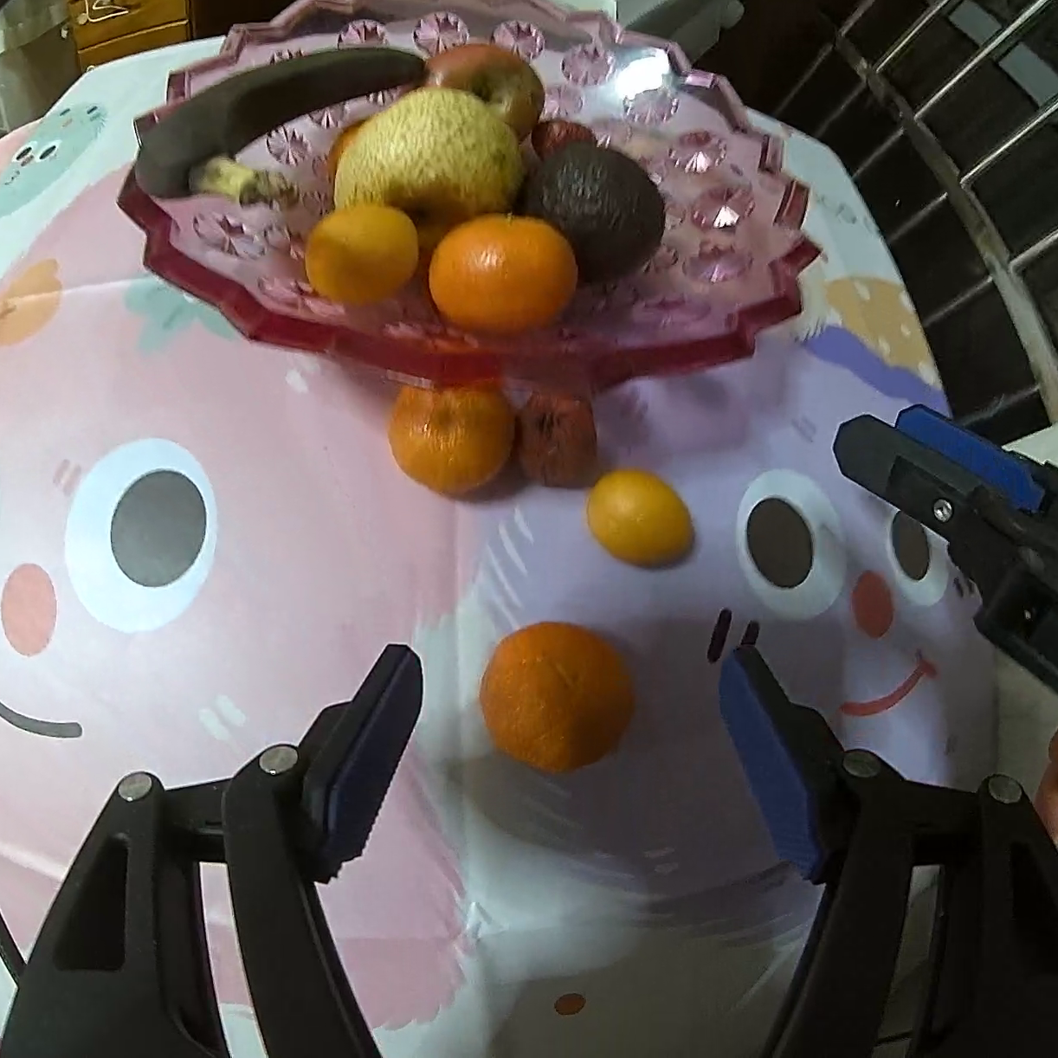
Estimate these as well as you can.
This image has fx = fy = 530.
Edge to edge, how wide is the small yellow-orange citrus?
~3.9 centimetres
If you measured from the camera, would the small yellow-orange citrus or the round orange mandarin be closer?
the round orange mandarin
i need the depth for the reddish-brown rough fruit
~16.8 centimetres
